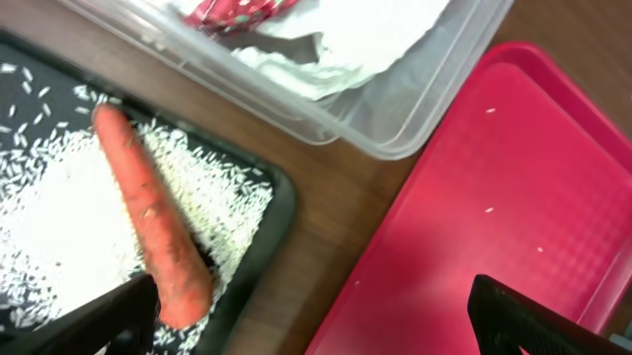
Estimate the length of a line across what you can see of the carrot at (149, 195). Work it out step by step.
Actual size ~ 13.6 cm
Edges: (120, 112), (194, 322)
Size in pixels = sqrt((194 - 120)**2 + (322 - 112)**2) = 223 px
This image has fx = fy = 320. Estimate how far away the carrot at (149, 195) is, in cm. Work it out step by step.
Depth = focal length * actual size / size in pixels = 320 * 13.6 / 223 = 19.5 cm
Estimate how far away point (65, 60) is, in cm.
18.9
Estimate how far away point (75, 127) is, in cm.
19.6
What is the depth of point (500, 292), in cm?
8.1
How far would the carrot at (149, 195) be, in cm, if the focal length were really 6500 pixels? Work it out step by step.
Depth = focal length * actual size / size in pixels = 6500 * 13.6 / 223 = 396.4 cm
